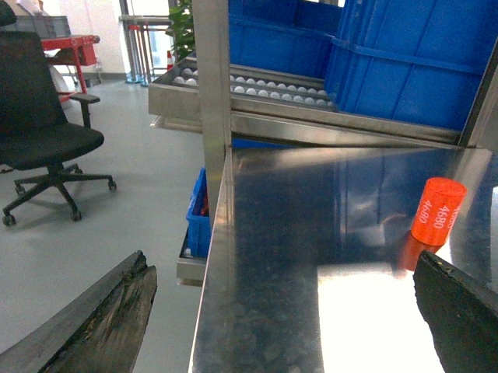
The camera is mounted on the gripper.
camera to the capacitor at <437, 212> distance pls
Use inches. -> about 15.8 inches
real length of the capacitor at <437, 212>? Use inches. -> about 3.7 inches
